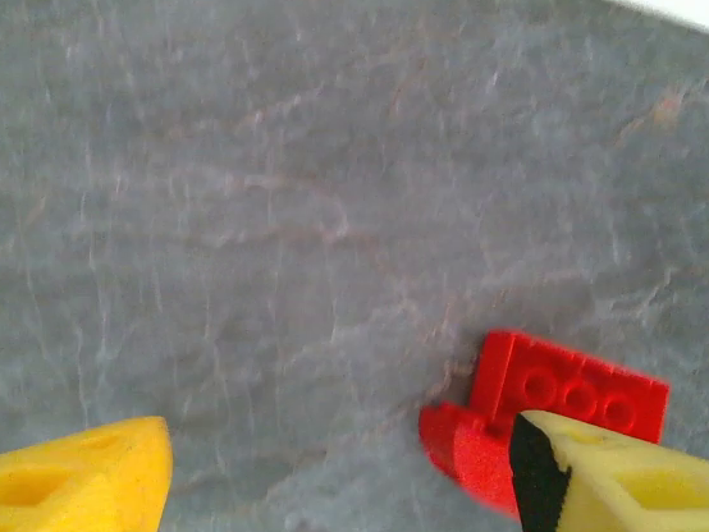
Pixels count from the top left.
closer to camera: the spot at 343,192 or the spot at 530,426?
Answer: the spot at 530,426
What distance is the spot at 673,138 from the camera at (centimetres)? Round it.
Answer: 23 centimeters
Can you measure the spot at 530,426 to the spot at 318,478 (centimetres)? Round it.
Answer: 11 centimeters
